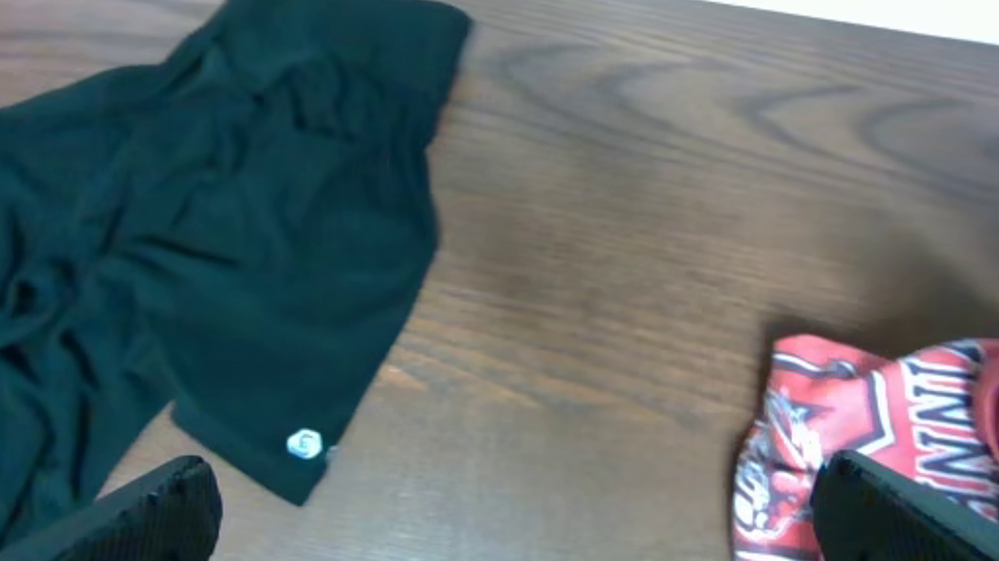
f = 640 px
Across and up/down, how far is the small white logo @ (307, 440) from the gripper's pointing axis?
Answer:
0.128 metres to the left and 0.193 metres down
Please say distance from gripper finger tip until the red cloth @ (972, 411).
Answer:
0.340 metres
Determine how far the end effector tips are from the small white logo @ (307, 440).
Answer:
0.324 metres
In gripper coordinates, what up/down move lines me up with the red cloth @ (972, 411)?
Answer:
0.144 metres down
